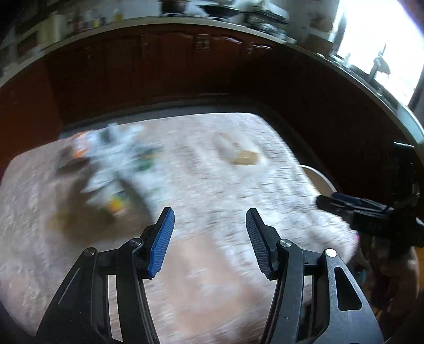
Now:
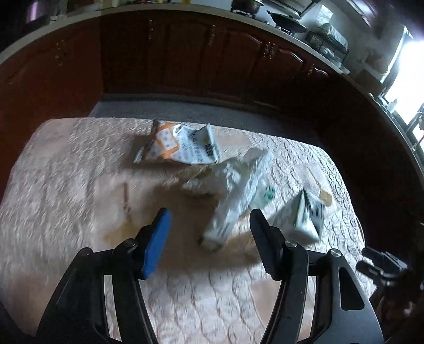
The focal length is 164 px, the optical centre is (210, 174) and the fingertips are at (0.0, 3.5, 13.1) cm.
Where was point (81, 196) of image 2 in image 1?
[35, 201]
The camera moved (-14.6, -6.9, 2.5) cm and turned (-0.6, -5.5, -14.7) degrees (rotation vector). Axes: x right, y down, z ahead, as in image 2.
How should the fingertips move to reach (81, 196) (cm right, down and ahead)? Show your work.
In image 1: (35, 201)
Lens distortion: too large to triangulate
Estimated depth ~ 18.9 cm
Right of the camera ~ -19.3 cm
Down from the camera ~ 3.3 cm
Offset = (right, down, depth) - fingertips = (-19.3, 3.3, 18.9) - (0.0, 3.5, 13.1) = (-19.3, -0.2, 5.8) cm
Between the fingers? no
